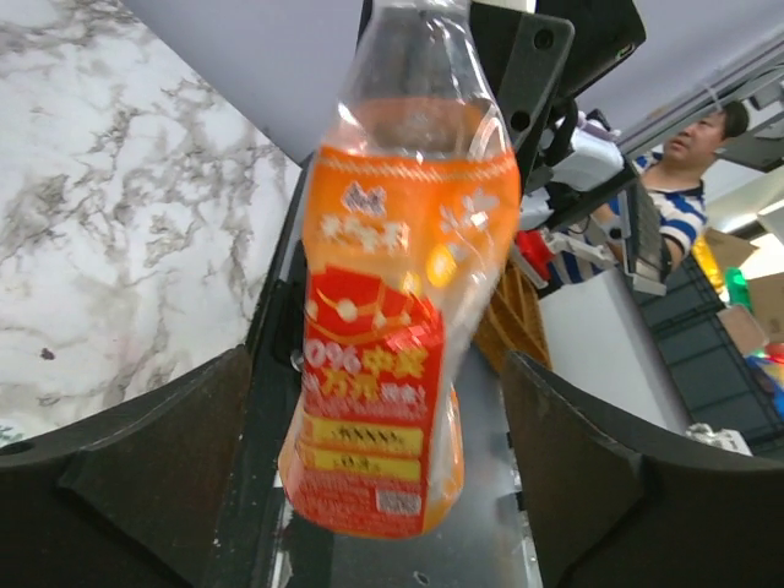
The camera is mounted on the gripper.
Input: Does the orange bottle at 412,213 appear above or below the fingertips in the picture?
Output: Above.
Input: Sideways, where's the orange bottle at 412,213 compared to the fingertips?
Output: Right 10mm.
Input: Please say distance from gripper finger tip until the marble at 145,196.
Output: 420mm.
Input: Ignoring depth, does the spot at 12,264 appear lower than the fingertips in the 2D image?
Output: No.
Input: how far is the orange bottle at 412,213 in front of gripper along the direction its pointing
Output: 6mm.
